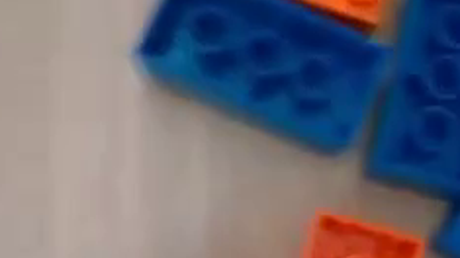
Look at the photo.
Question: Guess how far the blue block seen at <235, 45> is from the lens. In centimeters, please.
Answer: 17.5cm

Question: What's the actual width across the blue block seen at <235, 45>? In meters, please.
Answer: 0.033m

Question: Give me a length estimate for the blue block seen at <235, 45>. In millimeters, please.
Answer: 63mm

